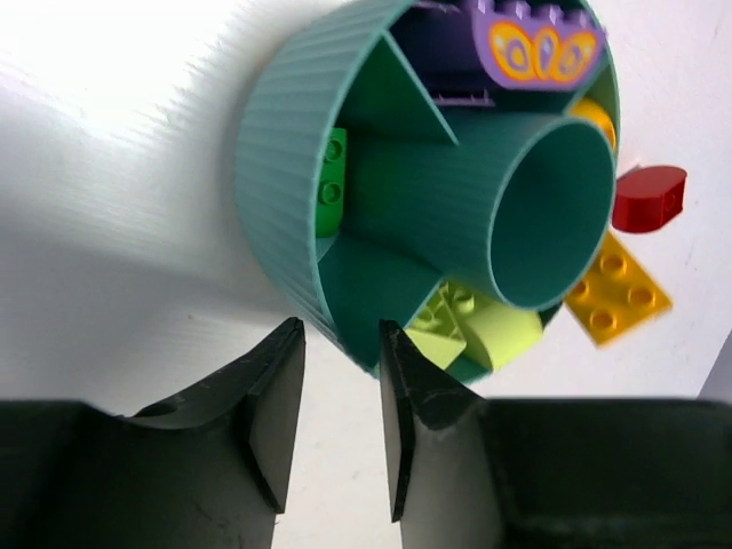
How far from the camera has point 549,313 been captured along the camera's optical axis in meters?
0.196

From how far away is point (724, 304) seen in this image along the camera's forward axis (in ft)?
2.032

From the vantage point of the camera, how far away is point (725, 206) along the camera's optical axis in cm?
51.1

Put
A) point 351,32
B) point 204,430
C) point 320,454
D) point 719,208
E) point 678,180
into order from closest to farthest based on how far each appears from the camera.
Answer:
point 204,430, point 351,32, point 320,454, point 678,180, point 719,208

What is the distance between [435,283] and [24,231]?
153 mm

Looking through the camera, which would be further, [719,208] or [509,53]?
[719,208]

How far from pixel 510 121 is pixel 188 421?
122 millimetres

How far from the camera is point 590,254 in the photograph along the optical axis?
0.517 feet

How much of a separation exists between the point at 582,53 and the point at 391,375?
0.130 meters

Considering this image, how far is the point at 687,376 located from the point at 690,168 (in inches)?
13.77

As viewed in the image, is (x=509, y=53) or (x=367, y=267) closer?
(x=509, y=53)

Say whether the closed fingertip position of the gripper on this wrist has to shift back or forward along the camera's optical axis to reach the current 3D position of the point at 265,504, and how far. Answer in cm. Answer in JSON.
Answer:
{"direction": "back", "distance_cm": 5.9}

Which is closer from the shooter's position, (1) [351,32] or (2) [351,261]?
(1) [351,32]

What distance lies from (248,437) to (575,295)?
15.5cm

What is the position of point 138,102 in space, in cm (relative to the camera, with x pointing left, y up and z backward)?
(8.4, 6.8, -17.2)

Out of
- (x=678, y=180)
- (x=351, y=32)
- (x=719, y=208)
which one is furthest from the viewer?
(x=719, y=208)

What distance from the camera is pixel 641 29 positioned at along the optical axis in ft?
1.063

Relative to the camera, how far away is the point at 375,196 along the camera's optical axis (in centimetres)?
17.2

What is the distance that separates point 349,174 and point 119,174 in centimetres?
9.1

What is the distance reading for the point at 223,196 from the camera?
0.660 ft

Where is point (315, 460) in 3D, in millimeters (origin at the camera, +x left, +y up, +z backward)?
(27, -116, -286)

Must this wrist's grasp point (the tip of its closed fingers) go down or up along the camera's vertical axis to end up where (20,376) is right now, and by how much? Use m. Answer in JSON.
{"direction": "down", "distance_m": 0.023}

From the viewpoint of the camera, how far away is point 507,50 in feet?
0.435

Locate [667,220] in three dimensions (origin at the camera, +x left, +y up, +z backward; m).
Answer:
(-0.246, 0.046, -0.352)

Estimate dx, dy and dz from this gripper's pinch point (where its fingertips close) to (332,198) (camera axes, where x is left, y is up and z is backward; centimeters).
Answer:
(0.4, 4.8, -2.6)

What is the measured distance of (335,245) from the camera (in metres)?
0.207

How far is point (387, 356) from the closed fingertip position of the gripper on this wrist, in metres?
0.041
